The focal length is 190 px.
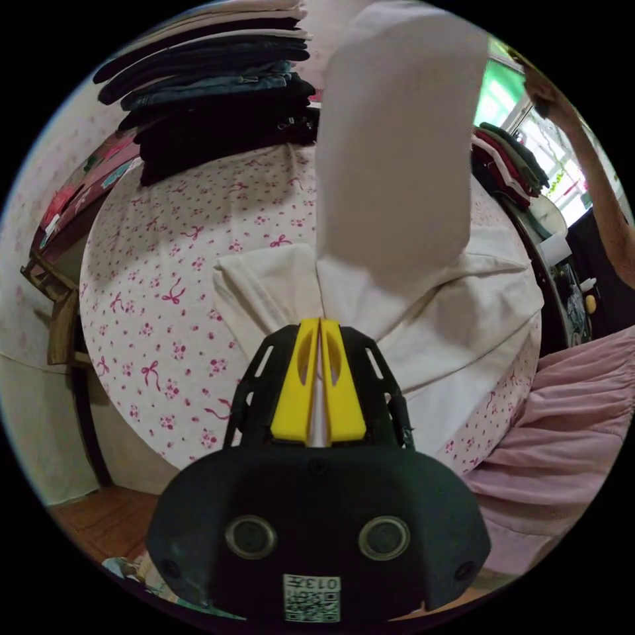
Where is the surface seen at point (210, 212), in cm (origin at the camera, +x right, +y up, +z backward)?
(-16.1, 16.2, -22.1)

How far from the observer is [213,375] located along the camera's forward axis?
164 millimetres

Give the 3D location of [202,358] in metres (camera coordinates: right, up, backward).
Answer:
(-0.119, -0.037, -0.167)

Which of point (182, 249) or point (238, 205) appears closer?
point (182, 249)

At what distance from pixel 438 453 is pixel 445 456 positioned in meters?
0.016

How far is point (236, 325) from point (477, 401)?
1.043ft

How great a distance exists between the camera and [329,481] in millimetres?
41

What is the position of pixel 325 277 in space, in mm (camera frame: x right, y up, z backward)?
(7, 50, -205)

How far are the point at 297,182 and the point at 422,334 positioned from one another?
0.304 metres

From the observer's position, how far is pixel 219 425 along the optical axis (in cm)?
15.1

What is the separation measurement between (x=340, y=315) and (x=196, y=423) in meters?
0.189

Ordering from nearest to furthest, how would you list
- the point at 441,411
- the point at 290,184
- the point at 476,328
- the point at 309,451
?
1. the point at 309,451
2. the point at 441,411
3. the point at 476,328
4. the point at 290,184

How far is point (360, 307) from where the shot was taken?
0.202m

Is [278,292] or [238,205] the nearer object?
[278,292]

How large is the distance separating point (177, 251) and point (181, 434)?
223 mm

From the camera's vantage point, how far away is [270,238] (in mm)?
220

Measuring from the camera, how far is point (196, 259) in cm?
19.7

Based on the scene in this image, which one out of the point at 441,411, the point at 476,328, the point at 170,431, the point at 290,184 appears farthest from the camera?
the point at 290,184

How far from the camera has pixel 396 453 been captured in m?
0.048

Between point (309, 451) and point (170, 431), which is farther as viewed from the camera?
point (170, 431)

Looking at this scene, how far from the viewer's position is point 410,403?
0.594 ft

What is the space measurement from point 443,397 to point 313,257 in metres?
0.234

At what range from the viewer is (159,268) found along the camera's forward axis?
18.5 centimetres
